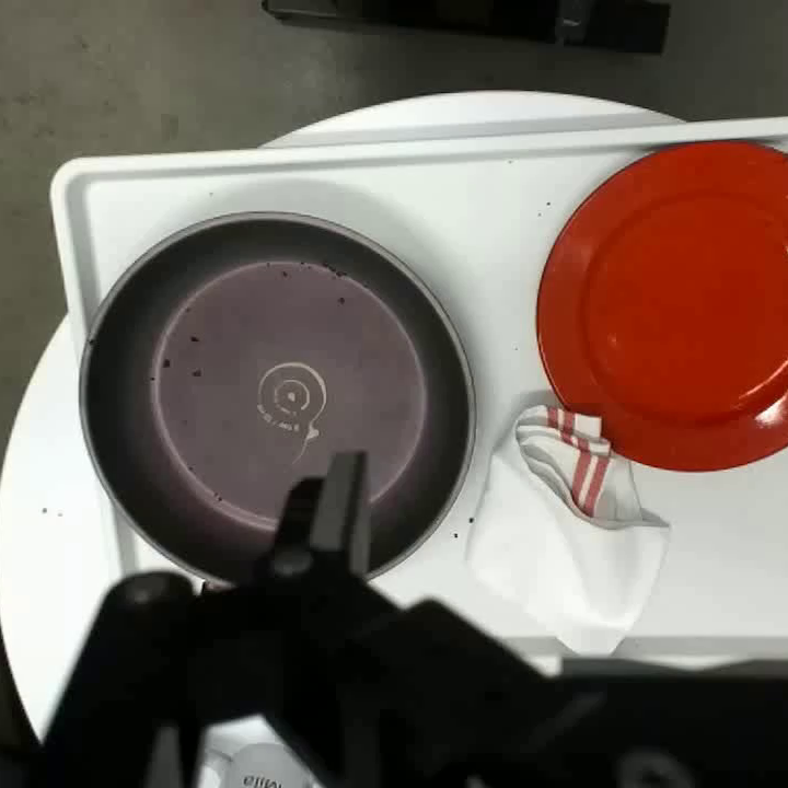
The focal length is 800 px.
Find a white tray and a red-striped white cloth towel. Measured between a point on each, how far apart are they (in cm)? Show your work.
White tray: pixel (463, 204), depth ≈ 63.1 cm
Red-striped white cloth towel: pixel (566, 545), depth ≈ 69.1 cm
Offset across the image ≈ 29.4 cm
Depth offset = 69.1 − 63.1 = 6.0 cm
Distance = √(offset across the image² + depth offset²) = √(29.4² + 6.0²) = 30.0 cm
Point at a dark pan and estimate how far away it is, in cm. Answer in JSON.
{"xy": [274, 357], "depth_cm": 66.8}
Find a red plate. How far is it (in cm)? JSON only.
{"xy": [707, 286], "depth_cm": 63.3}
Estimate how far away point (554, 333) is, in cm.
63.6
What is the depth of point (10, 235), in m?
1.44
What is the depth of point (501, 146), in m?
0.61
